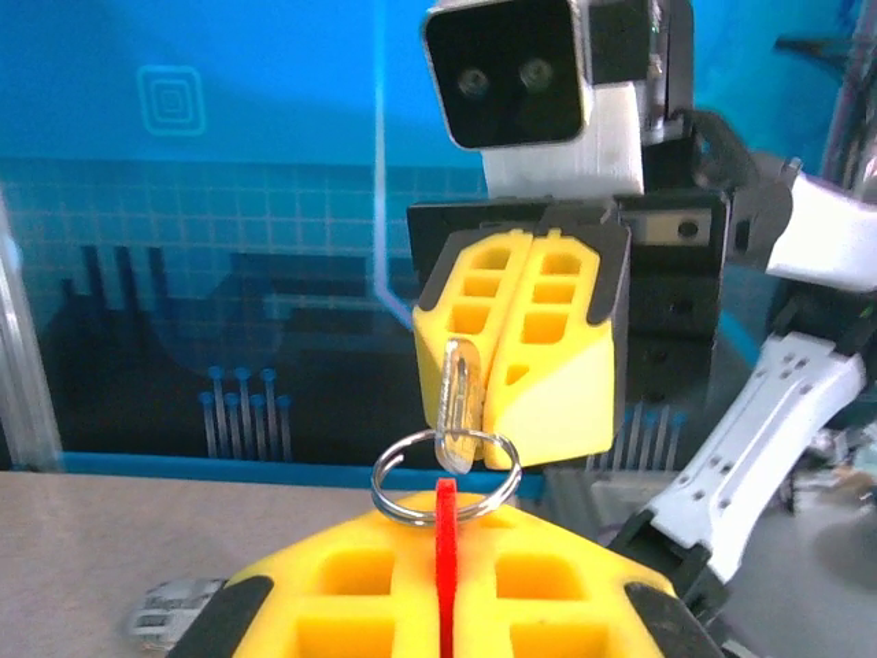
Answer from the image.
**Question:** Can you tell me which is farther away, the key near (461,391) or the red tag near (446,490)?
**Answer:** The farther one is the key.

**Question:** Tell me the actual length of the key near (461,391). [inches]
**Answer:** Looks like 1.1 inches.

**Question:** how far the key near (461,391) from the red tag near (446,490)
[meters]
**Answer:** About 0.027 meters apart.

